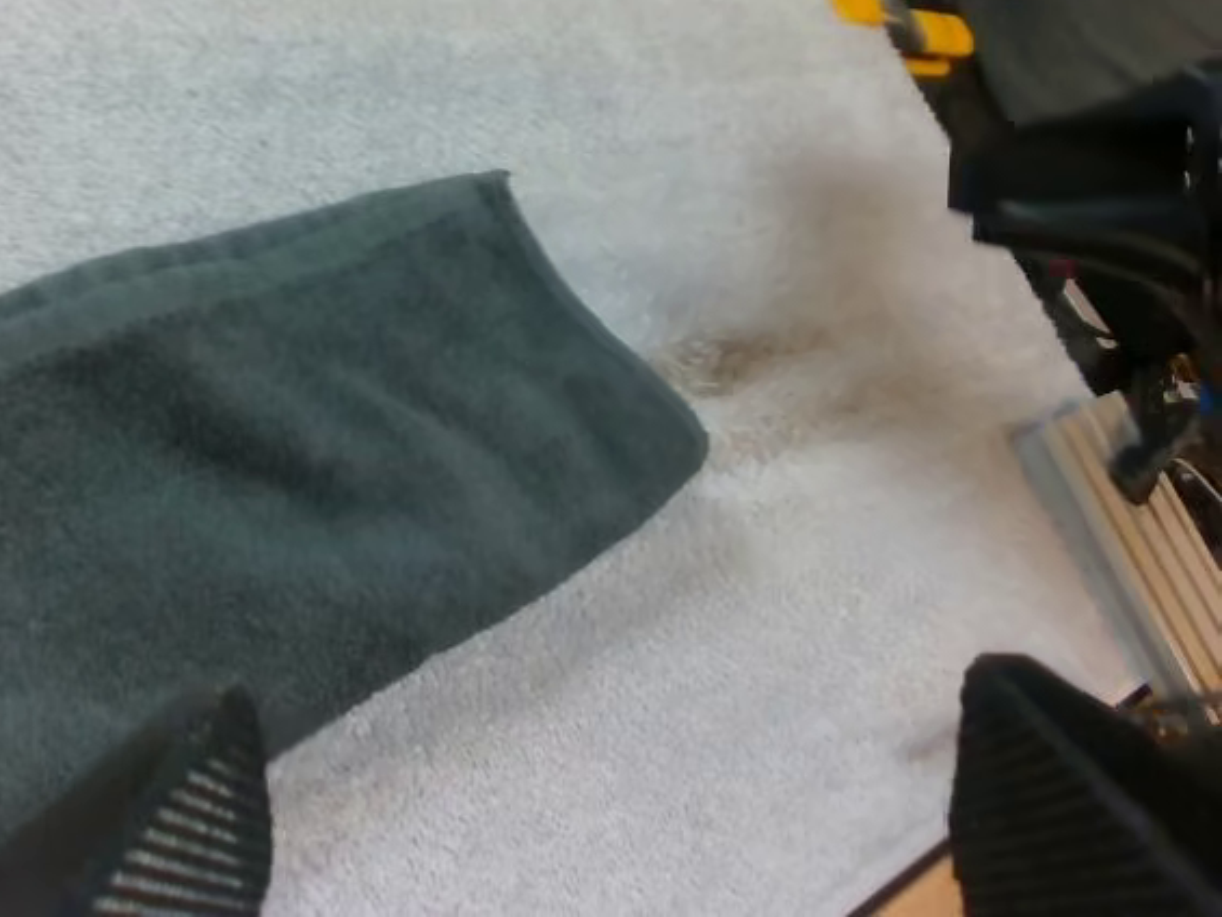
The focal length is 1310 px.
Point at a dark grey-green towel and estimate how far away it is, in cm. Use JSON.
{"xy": [277, 457], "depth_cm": 39.5}
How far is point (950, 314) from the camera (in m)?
0.648
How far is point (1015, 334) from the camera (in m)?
0.676
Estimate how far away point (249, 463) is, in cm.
38.9
